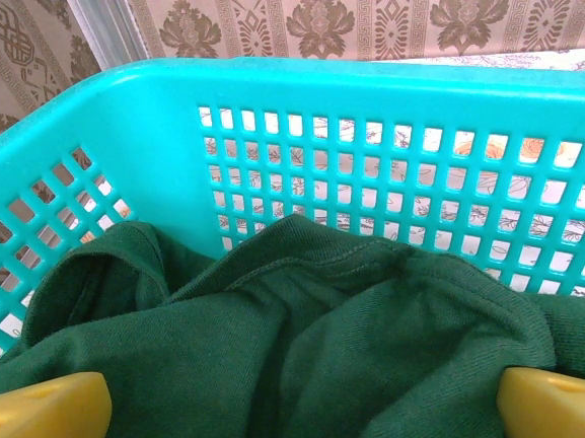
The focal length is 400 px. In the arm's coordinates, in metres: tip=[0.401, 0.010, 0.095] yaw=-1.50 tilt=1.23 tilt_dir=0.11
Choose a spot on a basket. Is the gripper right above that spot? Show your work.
Basket: pixel (374, 91)
Spot straight below the gripper: (310, 414)
Error right in the picture ≈ 0.030 m
Error up in the picture ≈ 0.093 m
Picture right, in the arm's axes = (cos(yaw), sin(yaw)) = (cos(-1.50), sin(-1.50)) = (0.071, -0.997)
Picture up, in the arm's axes = (-sin(yaw), cos(yaw)) = (0.997, 0.071)
Move = error right * picture right + error up * picture up = 0.030 * (0.071, -0.997) + 0.093 * (0.997, 0.071) = (0.095, -0.023) m
New position = tip + move = (0.401, 0.010) + (0.095, -0.023) = (0.496, -0.013) m
Distance to move = sqrt(0.095^2 + (-0.023)^2) = 0.098 m
Lined up (within 0.02 m)? 0.098 >= 0.02, so no
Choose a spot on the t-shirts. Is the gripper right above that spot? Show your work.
T-shirts: pixel (303, 335)
Spot straight below the gripper: (310, 414)
Error right in the picture ≈ -0.003 m
Error up in the picture ≈ 0.029 m
Picture right, in the arm's axes = (cos(yaw), sin(yaw)) = (cos(-1.50), sin(-1.50)) = (0.071, -0.997)
Picture up, in the arm's axes = (-sin(yaw), cos(yaw)) = (0.997, 0.071)
Move = error right * picture right + error up * picture up = -0.003 * (0.071, -0.997) + 0.029 * (0.997, 0.071) = (0.029, 0.005) m
New position = tip + move = (0.401, 0.010) + (0.029, 0.005) = (0.430, 0.015) m
Distance to move = sqrt(0.029^2 + 0.005^2) = 0.029 m
Lined up (within 0.02 m)? 0.029 >= 0.02, so no
